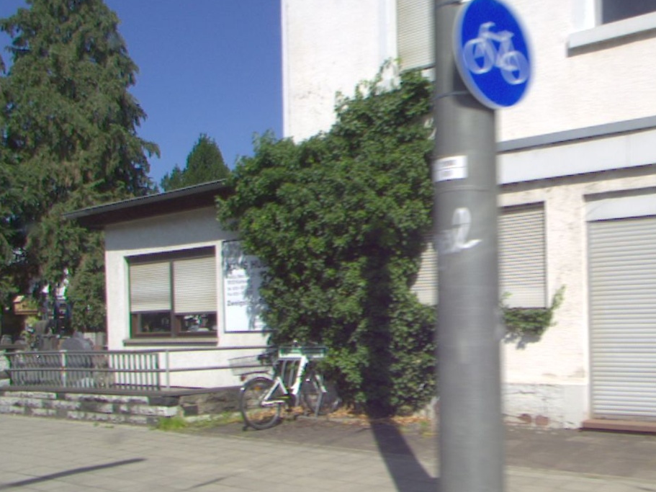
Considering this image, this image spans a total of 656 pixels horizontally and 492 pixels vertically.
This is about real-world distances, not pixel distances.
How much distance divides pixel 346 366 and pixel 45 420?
4.93 metres

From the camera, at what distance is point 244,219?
1132 cm

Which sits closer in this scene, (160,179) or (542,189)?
(542,189)

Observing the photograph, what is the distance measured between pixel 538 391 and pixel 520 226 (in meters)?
2.02

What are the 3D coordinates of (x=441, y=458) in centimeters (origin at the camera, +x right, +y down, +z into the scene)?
(118, 213, 720)

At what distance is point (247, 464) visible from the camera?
749cm

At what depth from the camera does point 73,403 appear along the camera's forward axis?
11.8 m

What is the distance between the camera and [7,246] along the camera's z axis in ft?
107

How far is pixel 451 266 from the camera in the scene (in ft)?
31.3

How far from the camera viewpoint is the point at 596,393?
7.94 metres

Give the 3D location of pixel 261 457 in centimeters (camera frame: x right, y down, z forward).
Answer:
(-72, 221, 778)

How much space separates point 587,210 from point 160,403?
6.62m

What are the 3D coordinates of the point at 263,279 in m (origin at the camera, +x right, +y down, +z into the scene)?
(-0.94, 0.50, 11.24)

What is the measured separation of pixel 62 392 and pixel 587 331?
828cm

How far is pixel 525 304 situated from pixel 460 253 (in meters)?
1.22

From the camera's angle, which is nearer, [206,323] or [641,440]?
[641,440]

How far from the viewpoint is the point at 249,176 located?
1119cm

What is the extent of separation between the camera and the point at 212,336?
41.8 ft

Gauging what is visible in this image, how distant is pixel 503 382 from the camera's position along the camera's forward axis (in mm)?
8736

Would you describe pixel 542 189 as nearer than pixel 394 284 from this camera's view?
No

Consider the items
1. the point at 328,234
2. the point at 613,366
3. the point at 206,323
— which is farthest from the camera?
the point at 206,323

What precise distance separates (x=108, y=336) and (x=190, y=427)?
17.3 feet

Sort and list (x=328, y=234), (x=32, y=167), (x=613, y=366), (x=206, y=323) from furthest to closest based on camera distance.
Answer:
(x=32, y=167)
(x=206, y=323)
(x=328, y=234)
(x=613, y=366)
